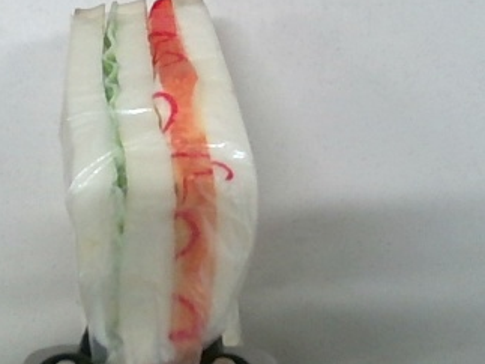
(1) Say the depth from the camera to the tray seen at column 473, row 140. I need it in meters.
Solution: 0.264 meters.
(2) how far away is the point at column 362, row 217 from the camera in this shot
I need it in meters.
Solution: 0.261 meters.
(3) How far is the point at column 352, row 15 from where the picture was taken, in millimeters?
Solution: 252 millimeters.
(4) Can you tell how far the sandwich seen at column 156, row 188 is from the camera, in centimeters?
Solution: 13.2 centimeters.
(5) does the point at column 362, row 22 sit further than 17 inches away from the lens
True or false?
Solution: False.
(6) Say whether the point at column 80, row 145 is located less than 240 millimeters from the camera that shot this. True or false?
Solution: True.
